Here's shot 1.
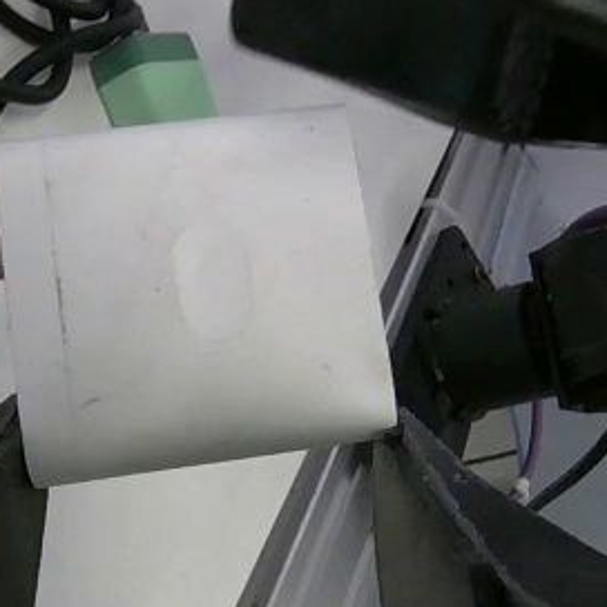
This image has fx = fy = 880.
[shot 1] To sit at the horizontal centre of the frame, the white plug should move right.
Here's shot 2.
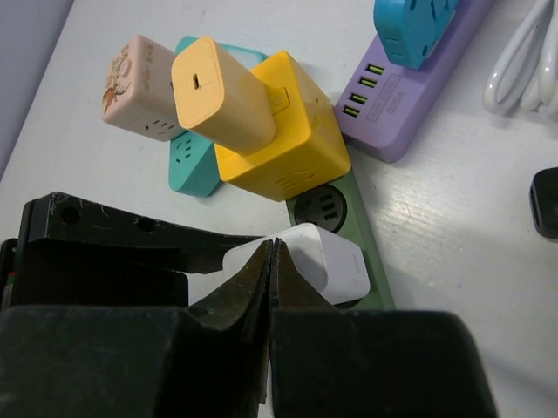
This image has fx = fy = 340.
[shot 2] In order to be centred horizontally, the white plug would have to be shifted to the right.
